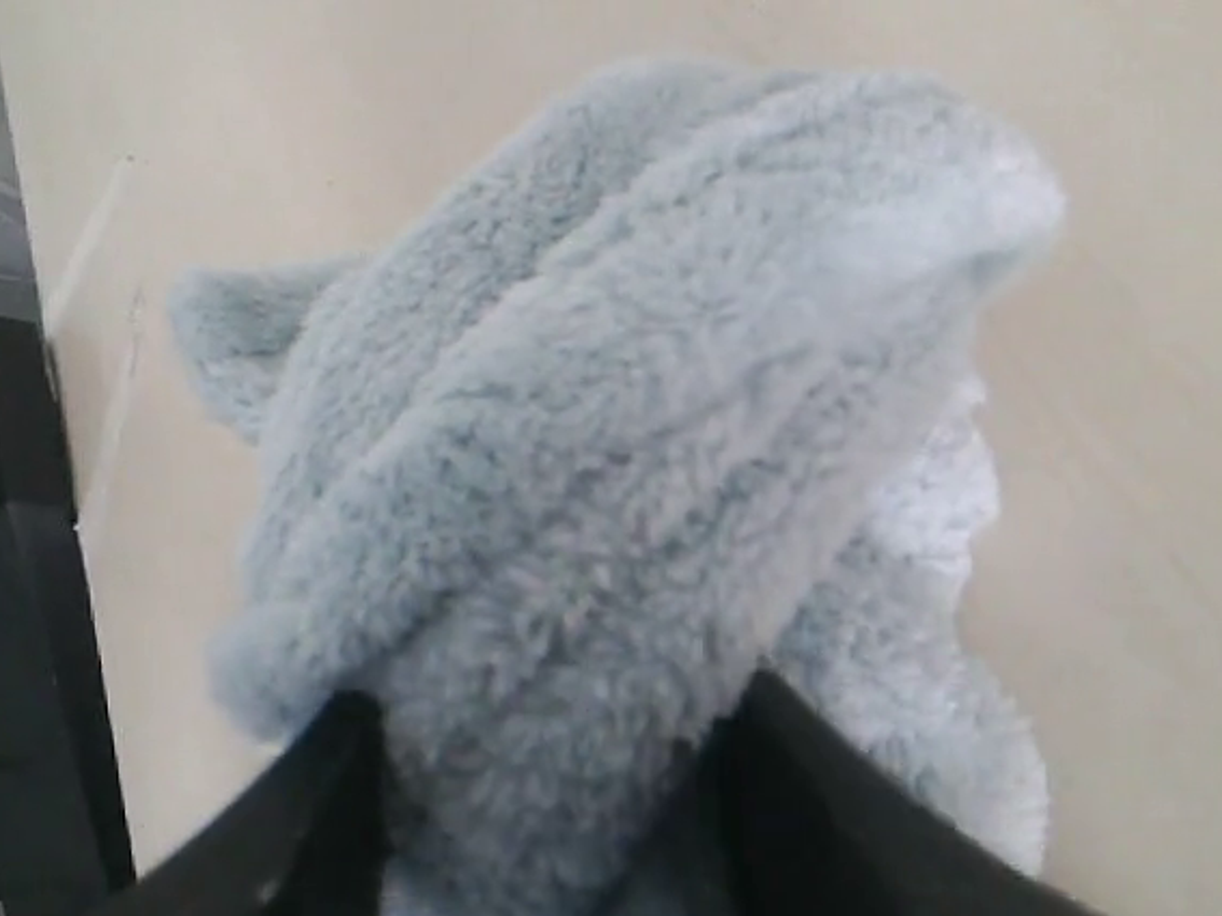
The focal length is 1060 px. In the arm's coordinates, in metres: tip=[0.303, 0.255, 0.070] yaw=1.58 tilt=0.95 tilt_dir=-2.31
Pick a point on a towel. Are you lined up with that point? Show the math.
Towel: pixel (617, 442)
Going straight down, the gripper lands at: (550, 755)
Error right in the picture ≈ 0.018 m
Error up in the picture ≈ 0.032 m
Picture right, in the arm's axes = (cos(yaw), sin(yaw)) = (cos(1.58), sin(1.58)) = (-0.009, 1.000)
Picture up, in the arm's axes = (-sin(yaw), cos(yaw)) = (-1.000, -0.009)
Move = error right * picture right + error up * picture up = 0.018 * (-0.009, 1.000) + 0.032 * (-1.000, -0.009) = (-0.032, 0.018) m
New position = tip + move = (0.303, 0.255) + (-0.032, 0.018) = (0.271, 0.273) m
Length of the move = sqrt((-0.032)^2 + 0.018^2) = 0.037 m
Lined up (within 0.02 m)? 0.037 >= 0.02, so no
